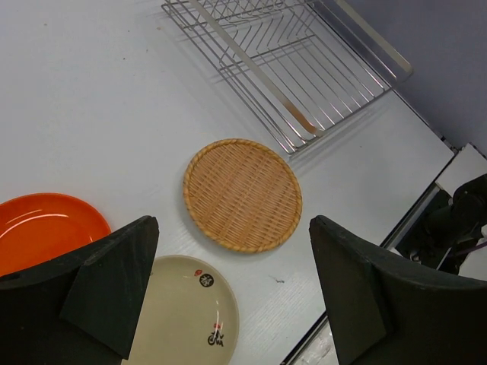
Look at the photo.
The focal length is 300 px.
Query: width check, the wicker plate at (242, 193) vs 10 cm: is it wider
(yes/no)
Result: Yes.
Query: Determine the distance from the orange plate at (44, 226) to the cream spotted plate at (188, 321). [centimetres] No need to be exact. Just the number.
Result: 20
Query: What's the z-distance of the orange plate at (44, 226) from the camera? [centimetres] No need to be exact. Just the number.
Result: 34
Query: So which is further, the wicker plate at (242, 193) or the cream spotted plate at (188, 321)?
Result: wicker plate
